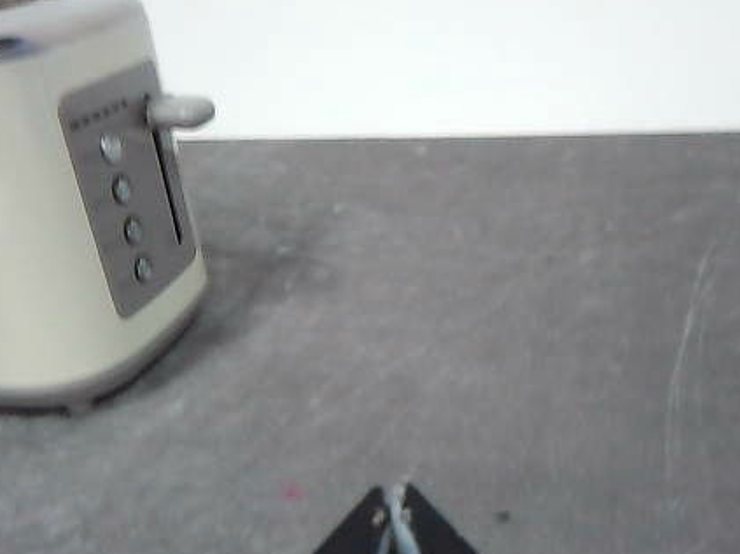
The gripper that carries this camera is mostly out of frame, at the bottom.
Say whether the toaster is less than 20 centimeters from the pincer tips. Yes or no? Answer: no
